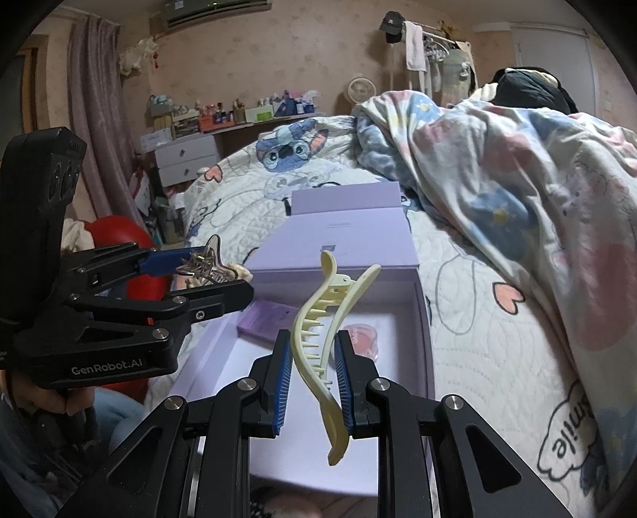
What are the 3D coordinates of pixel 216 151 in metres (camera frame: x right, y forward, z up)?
(-0.591, 1.269, 0.727)

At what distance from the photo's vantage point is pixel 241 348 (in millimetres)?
279

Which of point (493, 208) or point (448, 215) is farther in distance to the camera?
point (448, 215)

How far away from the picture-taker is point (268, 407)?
0.068 metres

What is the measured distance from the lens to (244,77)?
52.94 inches

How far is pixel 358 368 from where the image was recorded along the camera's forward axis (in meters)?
0.086

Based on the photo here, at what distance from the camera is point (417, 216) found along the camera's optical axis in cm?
44.1

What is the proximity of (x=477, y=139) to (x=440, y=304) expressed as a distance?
34.2 cm

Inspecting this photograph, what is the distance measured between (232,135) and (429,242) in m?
1.563

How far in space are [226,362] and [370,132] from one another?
27.19 inches

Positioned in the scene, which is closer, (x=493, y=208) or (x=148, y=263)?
(x=148, y=263)

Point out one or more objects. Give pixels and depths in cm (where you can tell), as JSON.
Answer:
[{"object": "walls", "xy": [302, 52]}, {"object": "cluttered shelf", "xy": [238, 113], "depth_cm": 140.3}, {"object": "mauve curtain", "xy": [93, 118]}, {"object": "air conditioner", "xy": [217, 8]}]

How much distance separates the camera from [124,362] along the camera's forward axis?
6.9 centimetres

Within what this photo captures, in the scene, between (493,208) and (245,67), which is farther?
(245,67)

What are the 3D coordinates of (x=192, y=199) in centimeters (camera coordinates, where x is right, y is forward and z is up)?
(-33.8, 60.0, 20.1)

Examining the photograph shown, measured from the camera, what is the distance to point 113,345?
6.6 cm

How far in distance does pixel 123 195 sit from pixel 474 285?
157.0 cm

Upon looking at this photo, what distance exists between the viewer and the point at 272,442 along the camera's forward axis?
0.184 meters
